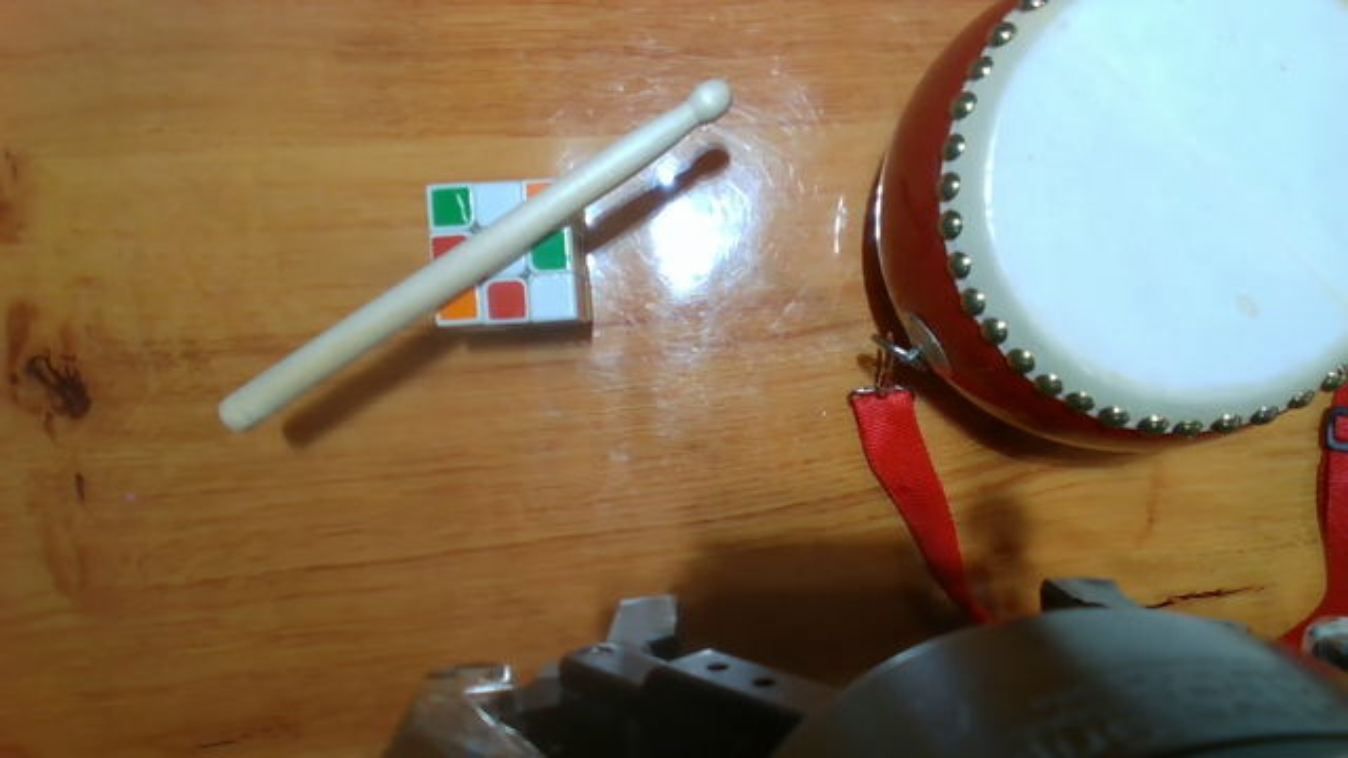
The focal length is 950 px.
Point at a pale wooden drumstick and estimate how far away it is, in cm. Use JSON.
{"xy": [531, 222], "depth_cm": 35.9}
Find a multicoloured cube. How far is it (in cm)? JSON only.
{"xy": [536, 293], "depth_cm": 37.0}
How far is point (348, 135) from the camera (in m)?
0.424
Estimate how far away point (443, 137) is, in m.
0.424
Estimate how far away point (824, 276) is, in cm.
42.5
